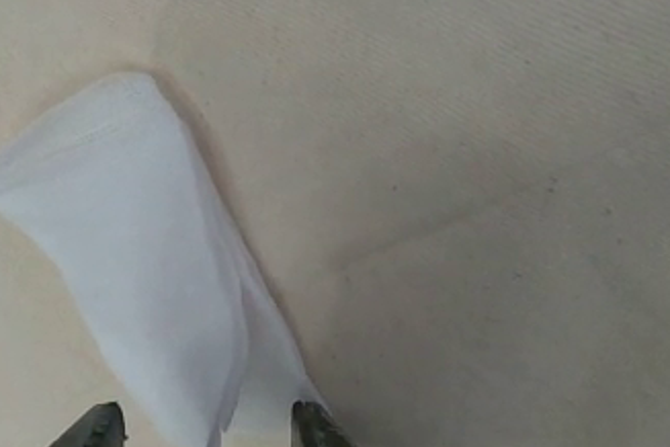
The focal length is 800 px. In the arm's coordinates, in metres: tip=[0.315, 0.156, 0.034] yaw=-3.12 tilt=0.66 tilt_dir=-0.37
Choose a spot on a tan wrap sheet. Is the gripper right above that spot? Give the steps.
Tan wrap sheet: pixel (529, 60)
Where the gripper would land: (230, 395)
Error right in the picture ≈ 0.041 m
Error up in the picture ≈ 0.072 m
Picture right, in the arm's axes = (cos(yaw), sin(yaw)) = (cos(-3.12), sin(-3.12)) = (-1.000, -0.022)
Picture up, in the arm's axes = (-sin(yaw), cos(yaw)) = (0.022, -1.000)
Move = error right * picture right + error up * picture up = 0.041 * (-1.000, -0.022) + 0.072 * (0.022, -1.000) = (-0.039, -0.073) m
Target = tip + move = (0.315, 0.156) + (-0.039, -0.073) = (0.276, 0.083) m
Distance to move = sqrt((-0.039)^2 + (-0.073)^2) = 0.083 m
Lined up (within 0.02 m)? 0.083 >= 0.02, so no
